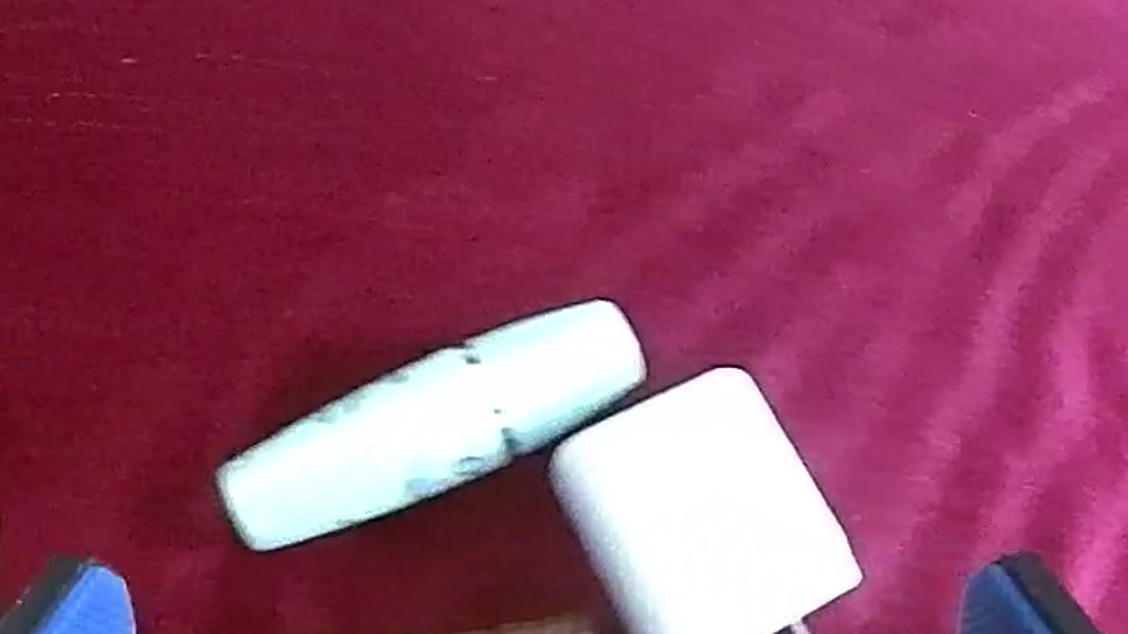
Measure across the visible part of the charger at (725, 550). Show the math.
True size ≈ 4.4 cm
Edge pixels: (617, 608), (824, 499)
Size in pixels = √((824 − 617)² + (608 − 499)²) = 234 px
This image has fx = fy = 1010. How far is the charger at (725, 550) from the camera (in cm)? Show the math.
Depth = focal length × true size / size in pixels = 1010 × 4.4 / 234 = 19.0 cm
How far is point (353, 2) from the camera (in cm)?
27.8
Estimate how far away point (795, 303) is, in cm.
23.3
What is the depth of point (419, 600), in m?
0.20
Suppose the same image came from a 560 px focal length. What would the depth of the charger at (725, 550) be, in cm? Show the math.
Depth = focal length × true size / size in pixels = 560 × 4.4 / 234 = 10.5 cm
